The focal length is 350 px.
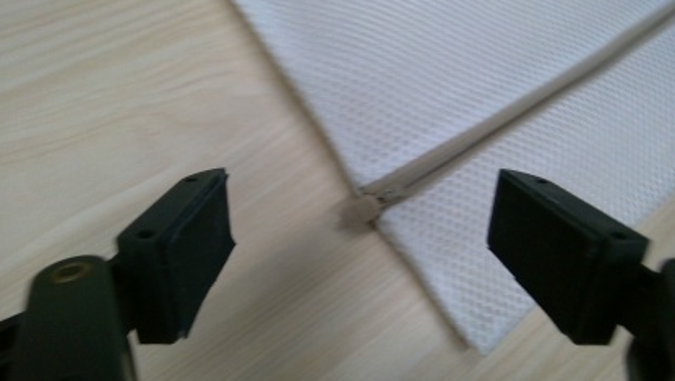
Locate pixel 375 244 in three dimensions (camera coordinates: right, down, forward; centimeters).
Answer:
(1.6, 2.3, 15.3)

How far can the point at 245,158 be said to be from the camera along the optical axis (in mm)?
150

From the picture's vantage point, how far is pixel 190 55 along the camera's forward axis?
0.157 meters

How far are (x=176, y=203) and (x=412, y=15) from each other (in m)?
0.161

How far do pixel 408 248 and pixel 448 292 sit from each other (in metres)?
0.026

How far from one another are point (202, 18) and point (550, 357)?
22.1 centimetres

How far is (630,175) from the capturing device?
0.617 ft

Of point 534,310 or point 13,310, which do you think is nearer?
point 13,310

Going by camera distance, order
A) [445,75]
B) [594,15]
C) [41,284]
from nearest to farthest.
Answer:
[41,284] → [445,75] → [594,15]

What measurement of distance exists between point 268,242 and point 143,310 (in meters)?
0.075

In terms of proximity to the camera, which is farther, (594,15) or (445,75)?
(594,15)

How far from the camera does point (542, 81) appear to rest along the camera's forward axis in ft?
0.627

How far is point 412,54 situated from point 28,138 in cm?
17.2

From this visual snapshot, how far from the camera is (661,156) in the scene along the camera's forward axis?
0.195 m

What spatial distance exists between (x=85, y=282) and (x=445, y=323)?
133 mm

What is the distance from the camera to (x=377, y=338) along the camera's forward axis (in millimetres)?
144

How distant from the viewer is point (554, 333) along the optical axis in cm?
15.9

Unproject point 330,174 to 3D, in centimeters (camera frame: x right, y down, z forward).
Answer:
(-0.3, -0.7, 15.6)

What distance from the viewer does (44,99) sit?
0.461 ft

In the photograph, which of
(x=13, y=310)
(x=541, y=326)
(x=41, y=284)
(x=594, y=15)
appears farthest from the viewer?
(x=594, y=15)

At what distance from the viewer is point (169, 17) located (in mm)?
159

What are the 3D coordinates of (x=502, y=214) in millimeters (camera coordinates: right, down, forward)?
(46, 7, 98)

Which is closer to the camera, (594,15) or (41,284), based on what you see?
(41,284)
